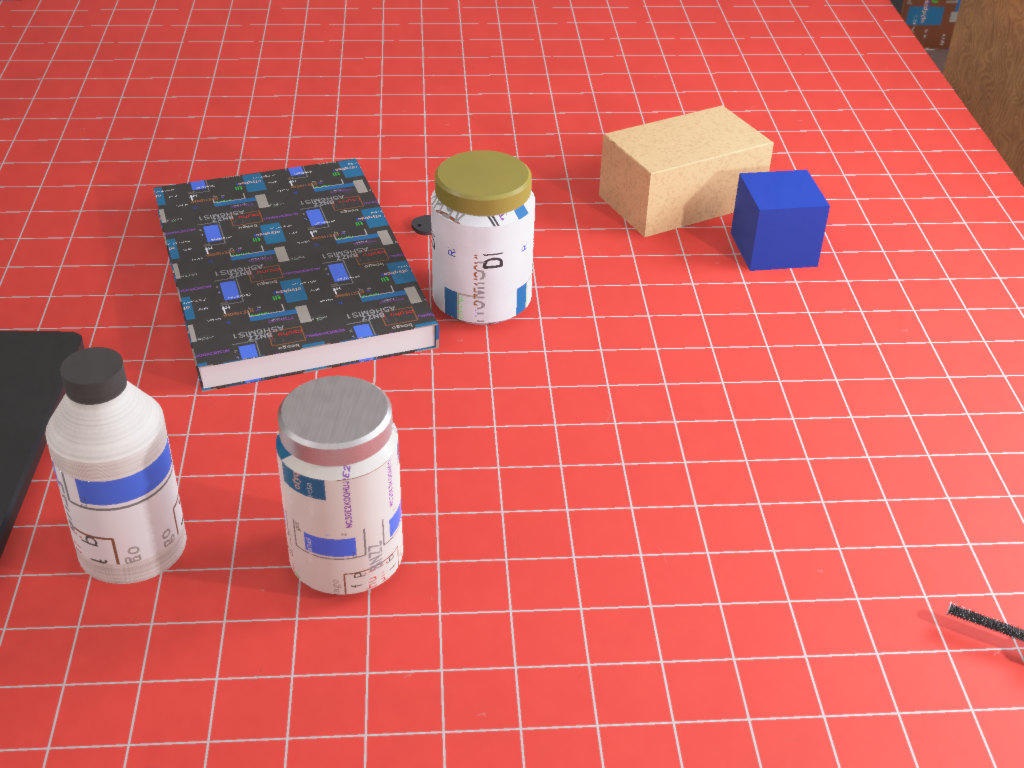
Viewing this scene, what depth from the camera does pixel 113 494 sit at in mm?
665

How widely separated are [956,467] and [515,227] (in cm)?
31.1

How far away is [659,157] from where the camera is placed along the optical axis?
969 mm

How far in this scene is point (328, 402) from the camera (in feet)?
2.161

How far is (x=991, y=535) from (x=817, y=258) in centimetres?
27.7

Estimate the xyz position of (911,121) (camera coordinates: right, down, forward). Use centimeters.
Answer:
(34.6, -22.8, 114.0)

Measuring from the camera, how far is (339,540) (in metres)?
0.670

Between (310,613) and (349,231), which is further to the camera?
(349,231)

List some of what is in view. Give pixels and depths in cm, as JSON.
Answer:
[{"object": "box", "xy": [680, 168], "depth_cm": 96.1}, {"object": "jar", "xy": [340, 484], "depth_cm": 64.6}]

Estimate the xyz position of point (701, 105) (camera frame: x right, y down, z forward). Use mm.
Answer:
(166, -245, 1155)

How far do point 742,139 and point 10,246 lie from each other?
21.53 inches

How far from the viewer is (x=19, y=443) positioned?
773mm

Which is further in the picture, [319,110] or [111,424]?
[319,110]

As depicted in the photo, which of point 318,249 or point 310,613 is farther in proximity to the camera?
point 318,249

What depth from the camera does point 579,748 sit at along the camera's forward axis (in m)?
0.631

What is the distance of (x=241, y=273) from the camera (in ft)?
2.956

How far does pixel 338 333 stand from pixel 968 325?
0.431 meters

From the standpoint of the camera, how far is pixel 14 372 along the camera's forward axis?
82.5 centimetres
